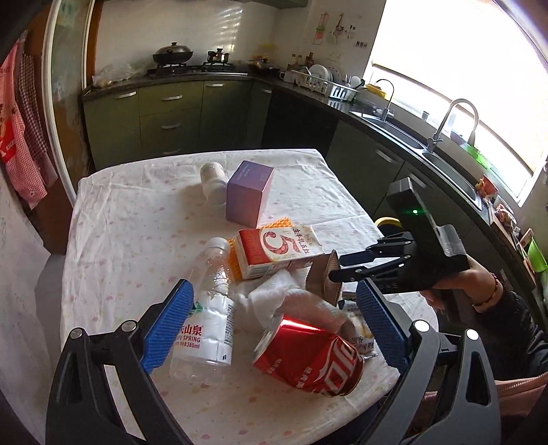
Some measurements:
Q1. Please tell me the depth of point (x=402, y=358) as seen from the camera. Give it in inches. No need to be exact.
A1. It's about 2 in away.

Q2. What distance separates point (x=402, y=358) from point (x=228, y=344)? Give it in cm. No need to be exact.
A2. 16 cm or so.

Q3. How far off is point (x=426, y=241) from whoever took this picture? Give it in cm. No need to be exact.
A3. Close to 16 cm.

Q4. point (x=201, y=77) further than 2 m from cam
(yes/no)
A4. no

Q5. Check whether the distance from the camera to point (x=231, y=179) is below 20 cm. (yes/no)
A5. no

